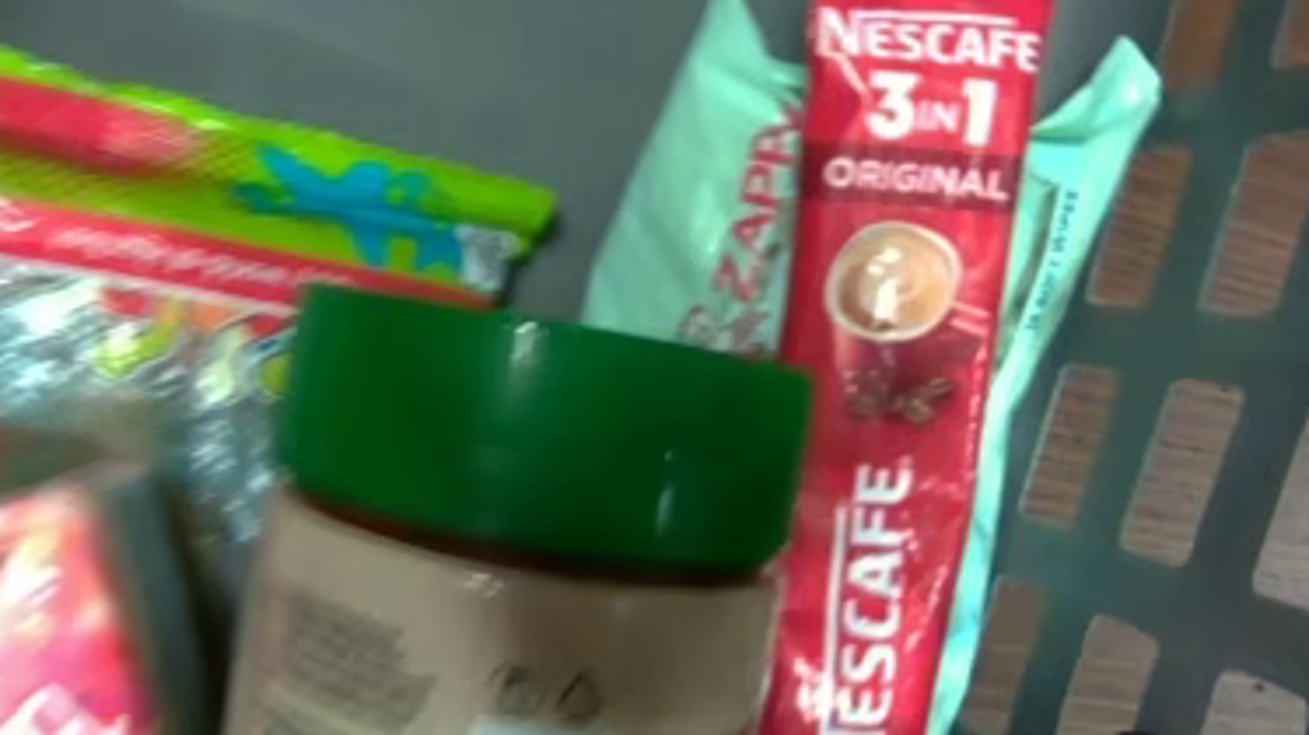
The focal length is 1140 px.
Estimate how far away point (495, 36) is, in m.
0.194
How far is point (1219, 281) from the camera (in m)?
0.163
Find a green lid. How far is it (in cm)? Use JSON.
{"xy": [540, 439], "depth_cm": 11.8}
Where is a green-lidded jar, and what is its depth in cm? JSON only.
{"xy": [509, 607], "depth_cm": 11.7}
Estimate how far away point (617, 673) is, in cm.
11.9
